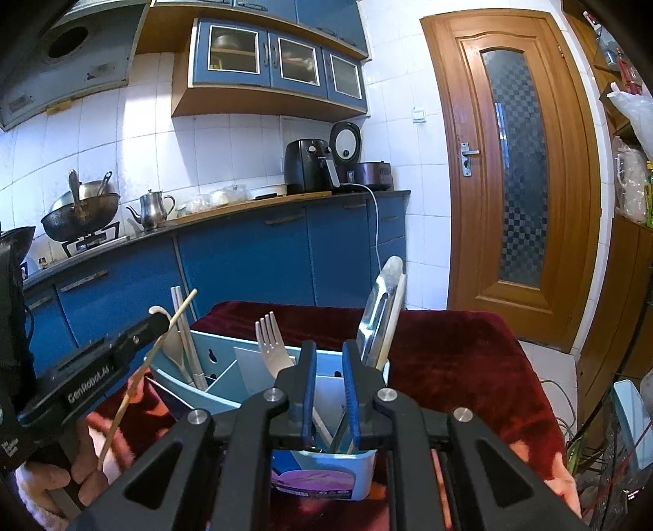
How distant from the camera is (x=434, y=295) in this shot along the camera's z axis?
1.451 m

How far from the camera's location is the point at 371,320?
0.512 ft

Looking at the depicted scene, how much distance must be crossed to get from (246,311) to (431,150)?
1.270 meters

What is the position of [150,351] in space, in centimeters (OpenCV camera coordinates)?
(-15.0, 5.8, 16.8)

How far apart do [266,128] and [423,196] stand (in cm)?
97.0

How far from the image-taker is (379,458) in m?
0.188

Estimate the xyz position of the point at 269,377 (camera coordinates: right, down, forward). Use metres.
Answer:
(-0.046, 0.076, 0.189)

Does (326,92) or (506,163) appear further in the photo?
(326,92)

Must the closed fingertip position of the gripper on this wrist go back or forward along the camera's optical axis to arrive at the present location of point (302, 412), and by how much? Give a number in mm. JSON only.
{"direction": "back", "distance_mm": 57}

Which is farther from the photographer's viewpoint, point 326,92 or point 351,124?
point 351,124

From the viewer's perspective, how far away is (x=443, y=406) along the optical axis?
22.2 centimetres

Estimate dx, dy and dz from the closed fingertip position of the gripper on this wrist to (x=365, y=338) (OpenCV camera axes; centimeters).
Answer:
(2.3, -0.2, 2.8)

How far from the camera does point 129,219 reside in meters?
0.801

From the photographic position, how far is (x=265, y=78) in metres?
0.790

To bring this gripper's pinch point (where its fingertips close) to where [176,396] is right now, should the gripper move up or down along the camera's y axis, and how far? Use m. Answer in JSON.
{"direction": "down", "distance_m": 0.034}

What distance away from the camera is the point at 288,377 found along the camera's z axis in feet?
0.295

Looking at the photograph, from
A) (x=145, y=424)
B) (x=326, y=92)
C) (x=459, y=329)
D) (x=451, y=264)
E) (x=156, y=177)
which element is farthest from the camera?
(x=451, y=264)

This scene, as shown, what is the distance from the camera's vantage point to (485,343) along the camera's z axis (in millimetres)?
301

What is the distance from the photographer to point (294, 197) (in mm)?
827

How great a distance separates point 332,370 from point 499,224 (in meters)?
1.270

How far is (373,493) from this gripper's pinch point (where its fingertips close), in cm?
15.6

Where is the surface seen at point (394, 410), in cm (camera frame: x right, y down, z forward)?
(2.1, 3.9, 6.9)

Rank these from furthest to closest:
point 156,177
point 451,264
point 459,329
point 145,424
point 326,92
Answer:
1. point 451,264
2. point 326,92
3. point 156,177
4. point 459,329
5. point 145,424

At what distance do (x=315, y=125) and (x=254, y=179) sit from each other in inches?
23.32

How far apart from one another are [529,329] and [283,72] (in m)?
1.809

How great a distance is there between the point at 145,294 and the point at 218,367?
497 millimetres

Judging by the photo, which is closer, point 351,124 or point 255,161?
point 255,161
